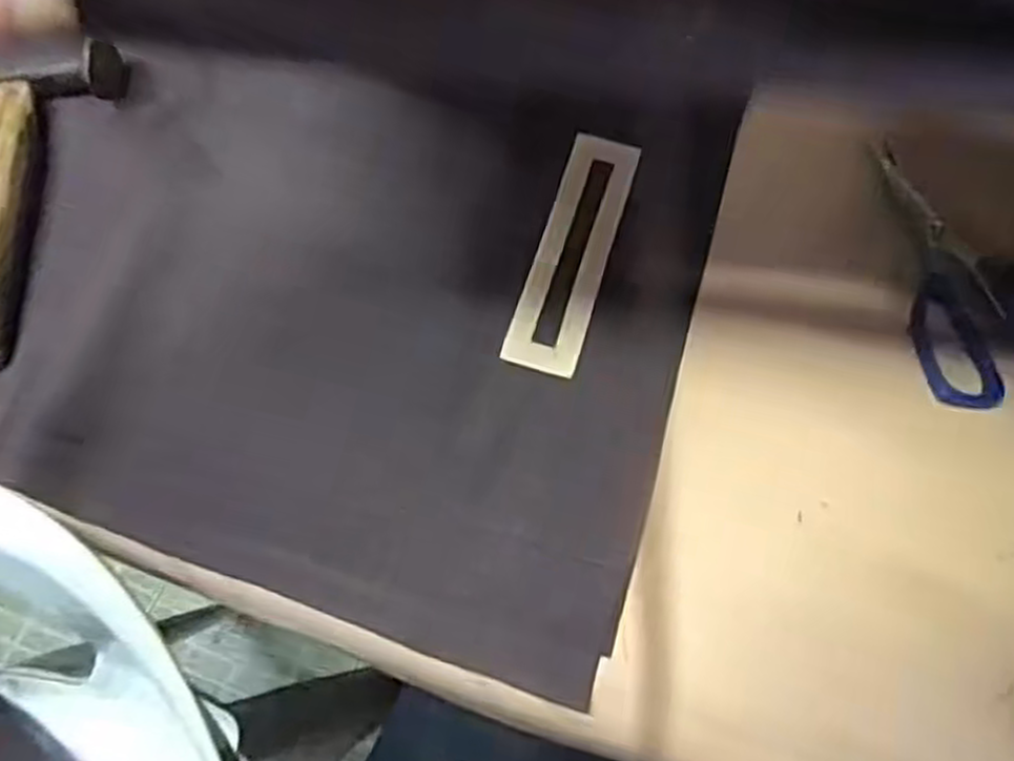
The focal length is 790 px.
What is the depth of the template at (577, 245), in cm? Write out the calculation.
Edge pixels: (611, 140), (533, 372)
Physical span ~ 14.4 cm
Apparent span = sqrt((611 - 533)**2 + (372 - 140)**2) = 245 px
Distance = focal length * physical span / apparent span = 790 * 14.4 / 245 = 46.4 cm
